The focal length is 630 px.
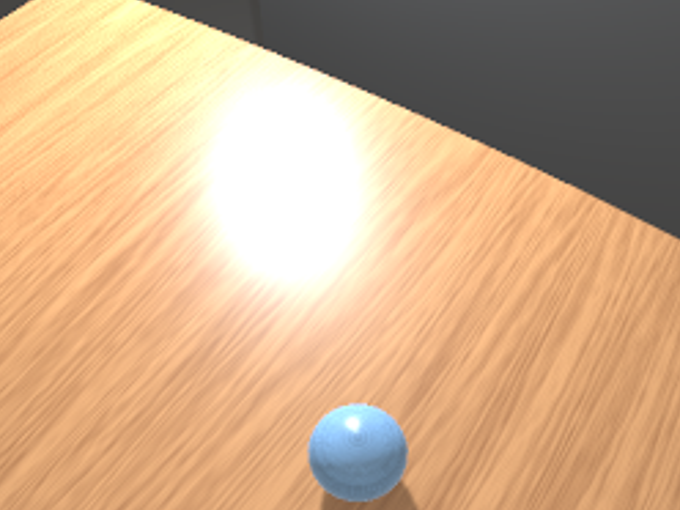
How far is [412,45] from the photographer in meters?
0.753

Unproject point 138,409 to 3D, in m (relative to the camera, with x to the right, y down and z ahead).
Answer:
(-0.101, 0.078, 0.297)

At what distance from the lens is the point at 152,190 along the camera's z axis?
0.385 m

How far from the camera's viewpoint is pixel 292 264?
0.349m

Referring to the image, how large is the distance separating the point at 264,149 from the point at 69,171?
135mm

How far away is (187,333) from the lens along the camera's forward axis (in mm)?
324

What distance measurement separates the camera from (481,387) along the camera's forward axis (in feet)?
0.987

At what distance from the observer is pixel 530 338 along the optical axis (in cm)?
31.6

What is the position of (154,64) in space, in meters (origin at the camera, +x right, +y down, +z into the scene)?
(-0.148, -0.148, 0.466)

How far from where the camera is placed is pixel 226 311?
1.087 ft

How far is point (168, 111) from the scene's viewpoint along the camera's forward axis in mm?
431

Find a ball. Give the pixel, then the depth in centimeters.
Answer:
[357,453], 24.1 centimeters
